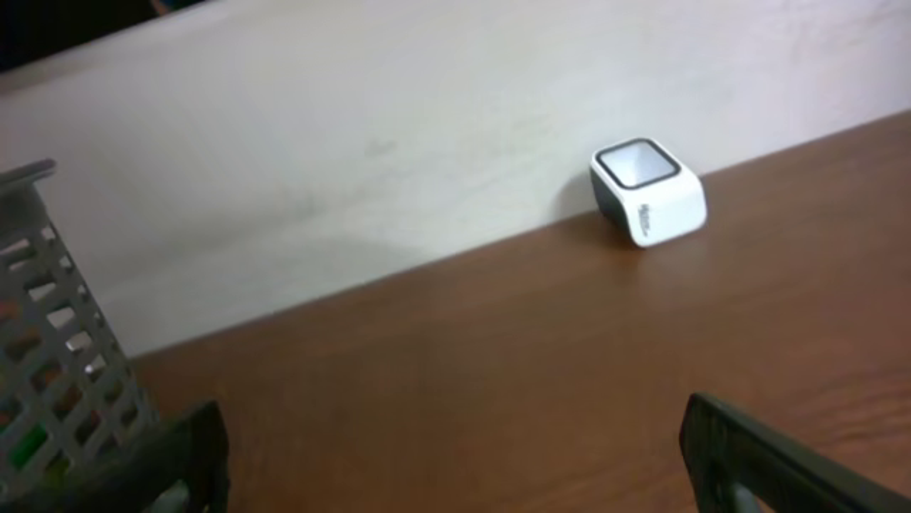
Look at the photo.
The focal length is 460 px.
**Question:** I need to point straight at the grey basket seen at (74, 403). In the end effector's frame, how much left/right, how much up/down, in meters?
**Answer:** It's 0.251 m left and 0.146 m down in the gripper's frame.

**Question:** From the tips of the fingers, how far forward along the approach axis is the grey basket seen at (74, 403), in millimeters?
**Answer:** About 156 mm along the axis.

